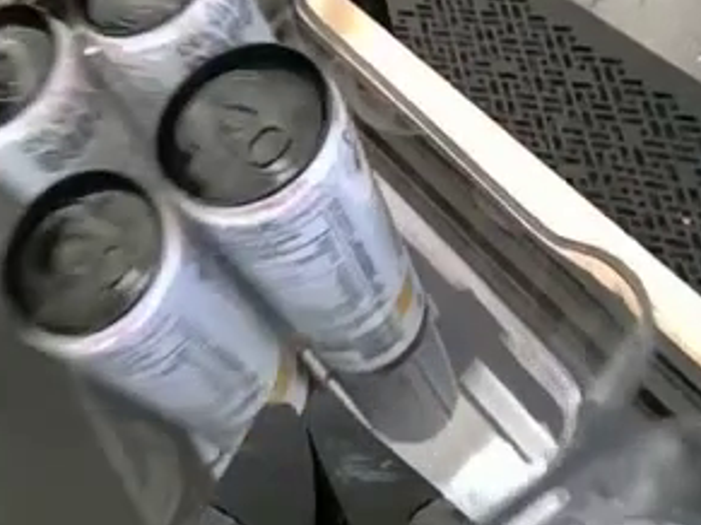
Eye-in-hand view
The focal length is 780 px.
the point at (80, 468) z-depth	36 cm
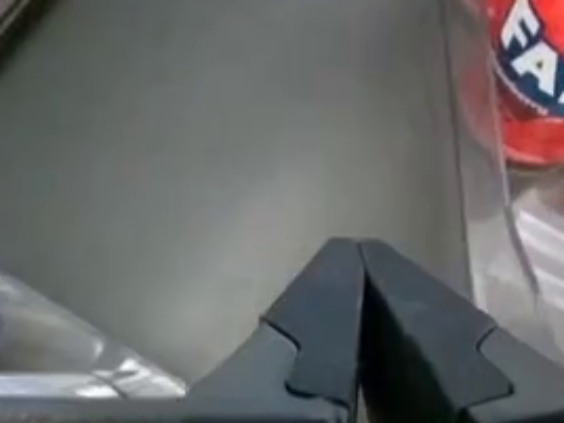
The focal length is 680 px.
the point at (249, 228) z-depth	31 cm
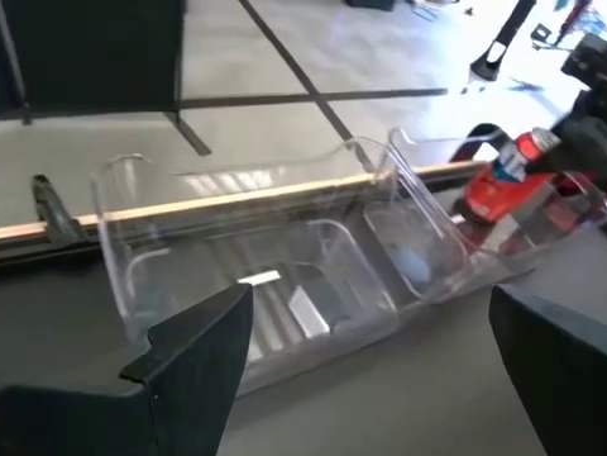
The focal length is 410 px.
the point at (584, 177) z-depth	50 cm
